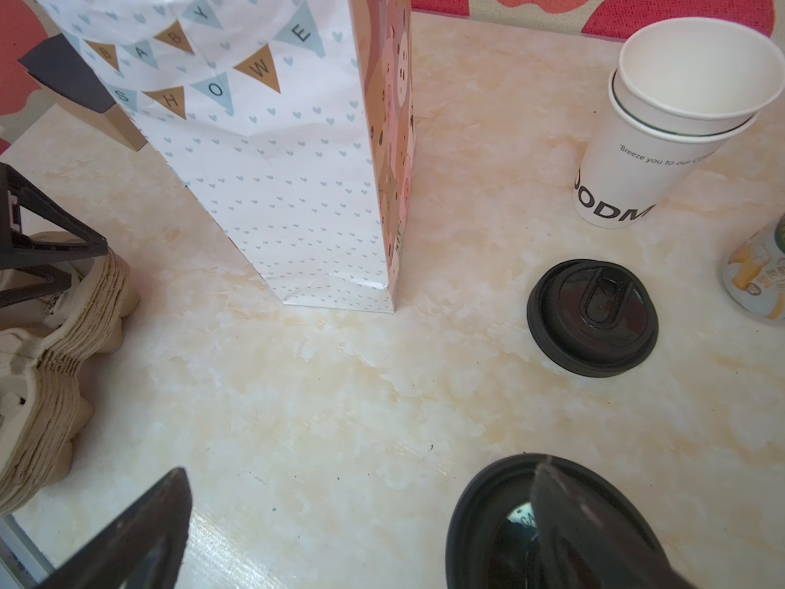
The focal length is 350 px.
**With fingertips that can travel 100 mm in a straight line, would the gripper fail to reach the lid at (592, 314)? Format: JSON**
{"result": true}

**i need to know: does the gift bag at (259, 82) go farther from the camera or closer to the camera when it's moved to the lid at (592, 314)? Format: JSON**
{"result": "farther"}

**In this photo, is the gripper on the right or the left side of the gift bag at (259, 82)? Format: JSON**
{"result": "right"}

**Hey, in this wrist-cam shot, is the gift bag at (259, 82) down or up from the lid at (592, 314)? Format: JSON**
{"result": "up"}

